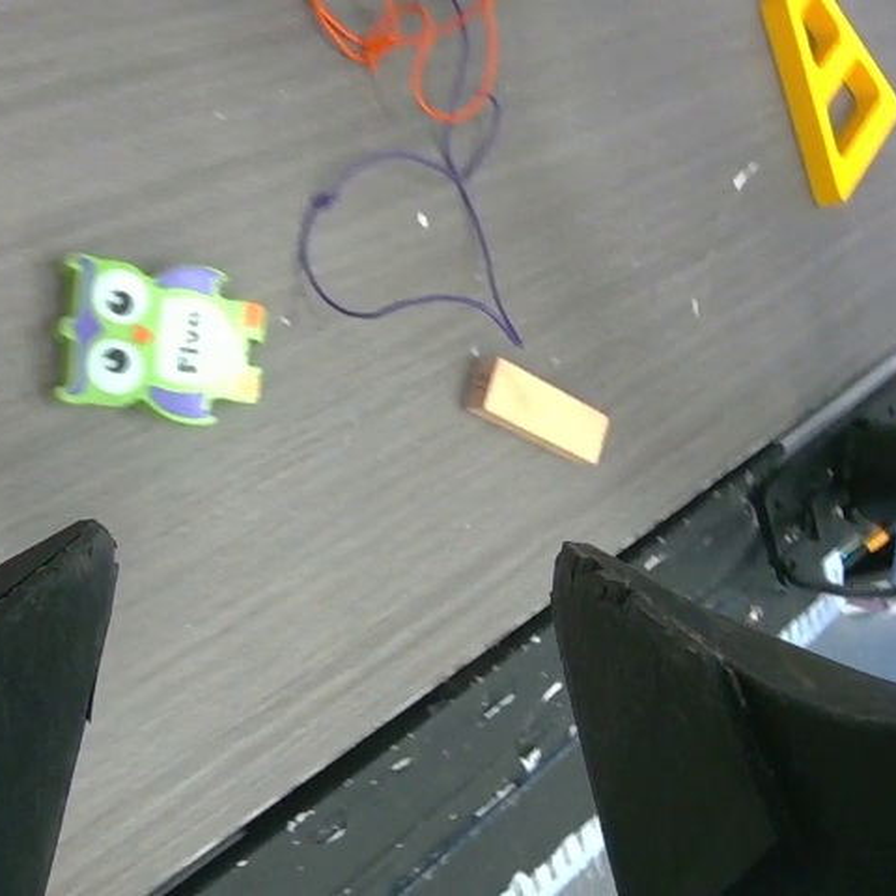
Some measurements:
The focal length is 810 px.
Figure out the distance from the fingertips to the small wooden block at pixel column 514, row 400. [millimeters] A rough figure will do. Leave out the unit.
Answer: 225
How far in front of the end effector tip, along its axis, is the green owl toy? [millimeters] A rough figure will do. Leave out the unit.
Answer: 120
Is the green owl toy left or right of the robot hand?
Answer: left
